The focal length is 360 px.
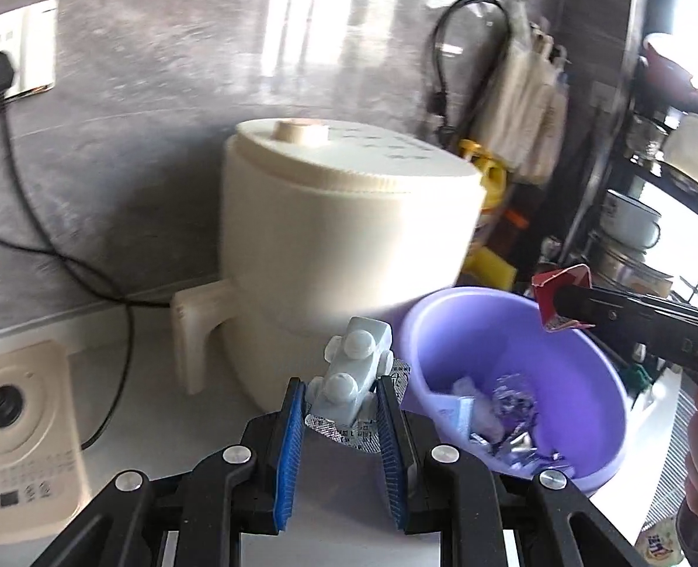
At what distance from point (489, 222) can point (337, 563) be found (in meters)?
0.583

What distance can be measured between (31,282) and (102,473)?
0.218m

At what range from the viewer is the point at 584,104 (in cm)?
55.6

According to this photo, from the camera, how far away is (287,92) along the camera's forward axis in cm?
35.9

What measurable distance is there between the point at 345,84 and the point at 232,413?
1.300 ft

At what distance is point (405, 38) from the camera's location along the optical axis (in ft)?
1.300

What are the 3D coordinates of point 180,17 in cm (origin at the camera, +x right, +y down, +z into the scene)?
(-15.5, -25.4, 24.2)

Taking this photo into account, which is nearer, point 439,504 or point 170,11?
point 439,504

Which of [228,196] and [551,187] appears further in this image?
[551,187]

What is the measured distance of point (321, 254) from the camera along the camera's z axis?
0.729ft

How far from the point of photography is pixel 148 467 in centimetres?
25.8

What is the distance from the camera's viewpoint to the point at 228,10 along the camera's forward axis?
0.865 feet

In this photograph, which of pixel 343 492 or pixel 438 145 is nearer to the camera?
pixel 343 492

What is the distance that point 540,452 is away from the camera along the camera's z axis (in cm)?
25.2

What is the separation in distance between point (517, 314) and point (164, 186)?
37.2cm

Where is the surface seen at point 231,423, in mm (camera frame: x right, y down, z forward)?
(-116, 138, 323)

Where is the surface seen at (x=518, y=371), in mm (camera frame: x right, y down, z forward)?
(165, 83, 315)

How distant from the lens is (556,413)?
0.903 feet

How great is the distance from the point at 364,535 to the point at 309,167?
28.8 cm

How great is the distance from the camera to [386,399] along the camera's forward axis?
0.344ft

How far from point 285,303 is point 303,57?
283mm

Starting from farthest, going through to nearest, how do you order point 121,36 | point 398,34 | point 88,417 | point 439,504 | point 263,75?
point 398,34 → point 263,75 → point 88,417 → point 121,36 → point 439,504

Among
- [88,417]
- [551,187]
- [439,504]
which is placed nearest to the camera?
[439,504]
